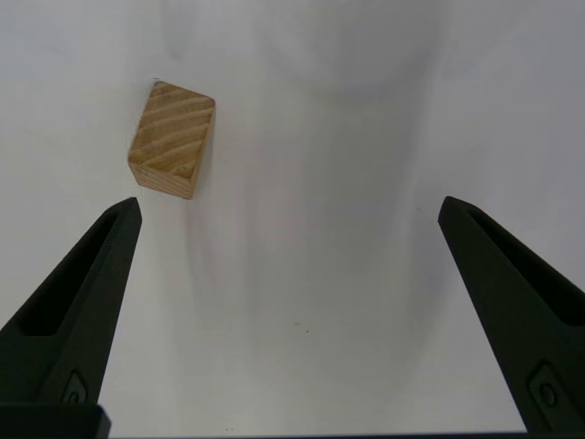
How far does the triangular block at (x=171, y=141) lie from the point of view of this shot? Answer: 16 cm.
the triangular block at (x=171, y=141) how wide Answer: 3 cm.
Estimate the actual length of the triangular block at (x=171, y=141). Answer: 5 cm.
